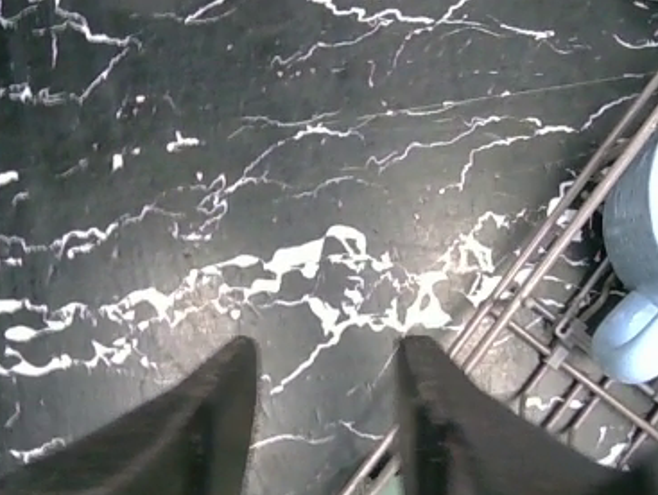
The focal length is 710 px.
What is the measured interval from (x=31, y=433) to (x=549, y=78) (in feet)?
1.039

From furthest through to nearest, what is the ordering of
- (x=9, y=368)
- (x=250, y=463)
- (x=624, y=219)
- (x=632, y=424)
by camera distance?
(x=9, y=368) → (x=632, y=424) → (x=624, y=219) → (x=250, y=463)

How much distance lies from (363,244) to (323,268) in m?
0.023

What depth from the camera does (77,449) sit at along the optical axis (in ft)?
0.263

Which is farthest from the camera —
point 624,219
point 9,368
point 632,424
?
point 9,368

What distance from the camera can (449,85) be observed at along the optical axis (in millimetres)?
356

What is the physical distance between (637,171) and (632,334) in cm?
6.5

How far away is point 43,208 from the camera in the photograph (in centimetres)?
36.7

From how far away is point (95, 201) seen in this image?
36.5 centimetres

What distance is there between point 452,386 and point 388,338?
0.244m

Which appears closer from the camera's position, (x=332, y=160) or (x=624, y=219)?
(x=624, y=219)

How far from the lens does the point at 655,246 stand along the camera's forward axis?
0.836ft

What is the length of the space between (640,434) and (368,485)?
0.135 meters

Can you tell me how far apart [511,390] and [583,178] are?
110 mm

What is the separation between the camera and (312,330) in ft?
1.155

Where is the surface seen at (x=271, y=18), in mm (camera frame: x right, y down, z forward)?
(-29, -117, 366)

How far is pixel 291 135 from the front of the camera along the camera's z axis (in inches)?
14.18

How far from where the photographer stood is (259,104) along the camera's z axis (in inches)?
14.28

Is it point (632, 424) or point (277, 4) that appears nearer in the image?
point (632, 424)

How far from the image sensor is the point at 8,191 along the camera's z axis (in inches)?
14.53

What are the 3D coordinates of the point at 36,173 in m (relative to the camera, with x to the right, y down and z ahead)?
(-0.149, -0.038, 0.369)

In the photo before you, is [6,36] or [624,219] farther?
[6,36]

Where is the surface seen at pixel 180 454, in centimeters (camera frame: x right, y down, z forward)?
(-1.8, 2.5, 8.6)
